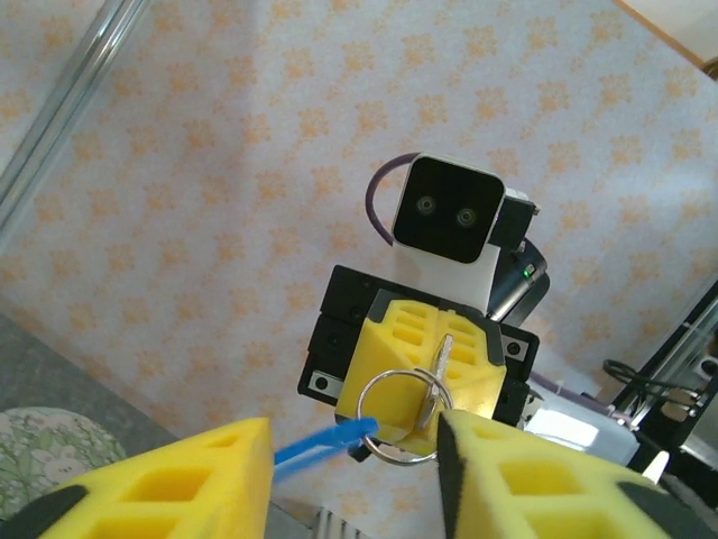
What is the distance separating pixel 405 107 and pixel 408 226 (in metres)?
0.557

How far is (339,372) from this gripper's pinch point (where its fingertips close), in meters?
0.121

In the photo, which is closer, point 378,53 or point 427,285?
point 427,285

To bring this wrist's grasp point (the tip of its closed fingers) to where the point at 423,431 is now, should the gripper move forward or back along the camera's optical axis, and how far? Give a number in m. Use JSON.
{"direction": "forward", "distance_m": 0.027}

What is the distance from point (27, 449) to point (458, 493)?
0.608 meters

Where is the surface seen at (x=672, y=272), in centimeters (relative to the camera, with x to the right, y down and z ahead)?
(51.4, 0.3, 70.4)

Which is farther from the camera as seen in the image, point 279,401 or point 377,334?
point 279,401

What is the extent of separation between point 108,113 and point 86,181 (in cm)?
11.6

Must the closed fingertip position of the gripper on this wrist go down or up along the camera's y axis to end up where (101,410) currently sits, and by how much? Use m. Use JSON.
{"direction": "down", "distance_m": 0.169}

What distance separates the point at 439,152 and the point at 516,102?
0.141 metres

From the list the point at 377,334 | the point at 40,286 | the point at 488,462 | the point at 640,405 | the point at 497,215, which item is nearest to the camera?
the point at 488,462

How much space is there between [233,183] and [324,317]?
570mm

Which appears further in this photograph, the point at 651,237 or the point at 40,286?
the point at 40,286

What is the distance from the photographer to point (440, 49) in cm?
68.5

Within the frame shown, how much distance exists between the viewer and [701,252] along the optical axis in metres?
0.698

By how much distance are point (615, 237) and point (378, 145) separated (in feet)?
1.338

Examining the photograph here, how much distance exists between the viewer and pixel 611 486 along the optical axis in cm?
6.1

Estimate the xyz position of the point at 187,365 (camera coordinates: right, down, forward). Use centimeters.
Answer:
(-28.5, 16.3, 75.5)

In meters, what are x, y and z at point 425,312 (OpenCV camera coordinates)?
(0.028, 0.016, 0.173)

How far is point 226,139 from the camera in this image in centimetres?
71.5

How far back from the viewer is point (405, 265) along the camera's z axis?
0.690 ft

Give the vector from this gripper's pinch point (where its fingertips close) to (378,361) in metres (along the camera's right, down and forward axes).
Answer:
(0.007, -0.006, 0.046)

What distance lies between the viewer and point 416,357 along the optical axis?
0.451 ft

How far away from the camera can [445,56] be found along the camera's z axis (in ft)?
2.249

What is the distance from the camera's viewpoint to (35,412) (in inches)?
22.01

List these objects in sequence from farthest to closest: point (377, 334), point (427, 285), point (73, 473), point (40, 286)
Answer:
point (40, 286), point (73, 473), point (427, 285), point (377, 334)

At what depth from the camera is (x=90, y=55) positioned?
68.0 cm
